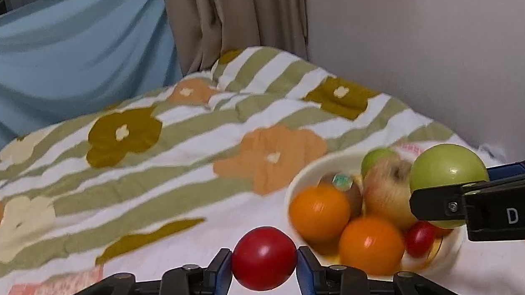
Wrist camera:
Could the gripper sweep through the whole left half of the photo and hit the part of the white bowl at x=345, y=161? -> no
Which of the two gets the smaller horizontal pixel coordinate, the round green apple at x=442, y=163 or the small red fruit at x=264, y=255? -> the small red fruit
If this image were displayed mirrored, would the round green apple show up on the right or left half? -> left
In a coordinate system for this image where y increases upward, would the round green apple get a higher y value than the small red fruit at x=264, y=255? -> yes
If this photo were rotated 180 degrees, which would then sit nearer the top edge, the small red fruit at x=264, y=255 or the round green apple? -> the small red fruit
